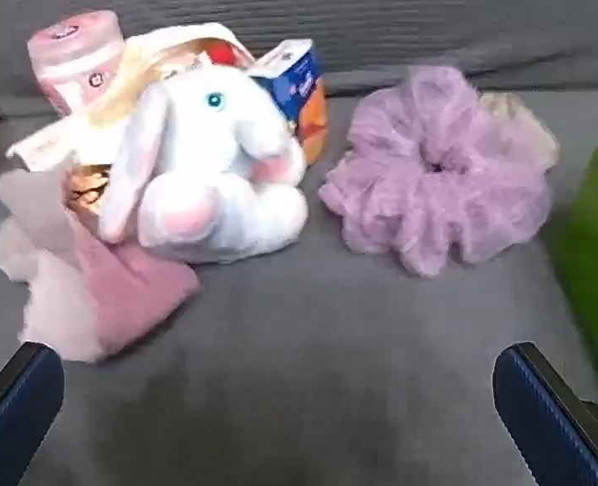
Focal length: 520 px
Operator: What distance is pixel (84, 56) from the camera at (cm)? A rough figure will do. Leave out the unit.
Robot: 28
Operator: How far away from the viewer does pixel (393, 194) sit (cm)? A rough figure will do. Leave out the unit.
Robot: 25
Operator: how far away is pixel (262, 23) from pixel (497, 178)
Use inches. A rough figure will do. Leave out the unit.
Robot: 8
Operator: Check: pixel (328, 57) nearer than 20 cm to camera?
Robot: no
